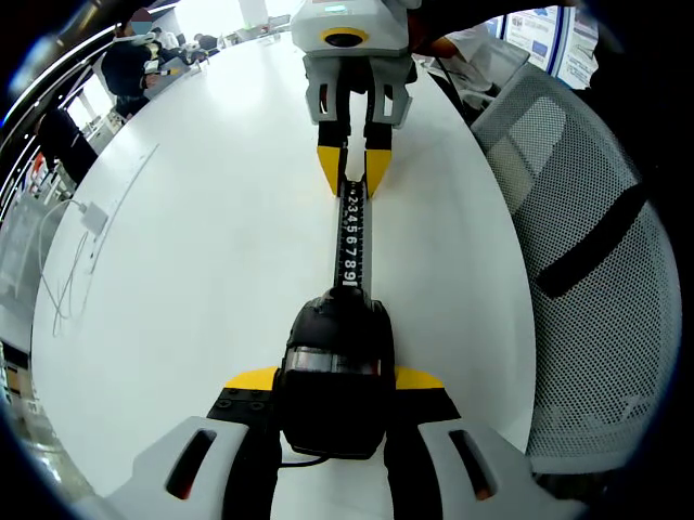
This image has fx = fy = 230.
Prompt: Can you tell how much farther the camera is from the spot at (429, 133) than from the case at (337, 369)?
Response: By about 190 millimetres.

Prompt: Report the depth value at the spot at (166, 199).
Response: 243 millimetres or so.

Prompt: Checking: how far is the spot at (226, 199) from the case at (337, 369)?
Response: ~231 millimetres

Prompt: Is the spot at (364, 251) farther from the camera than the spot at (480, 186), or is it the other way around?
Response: The spot at (480, 186) is further away.

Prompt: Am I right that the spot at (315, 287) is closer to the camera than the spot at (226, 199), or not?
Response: yes

